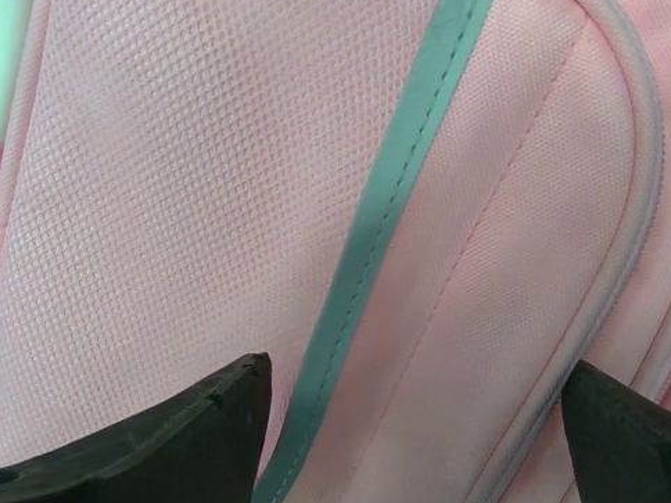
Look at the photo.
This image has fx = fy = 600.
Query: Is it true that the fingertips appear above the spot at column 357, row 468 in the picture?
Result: Yes
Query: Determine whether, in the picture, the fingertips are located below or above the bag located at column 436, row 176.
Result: Below
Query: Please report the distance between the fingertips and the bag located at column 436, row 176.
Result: Approximately 4.9 cm
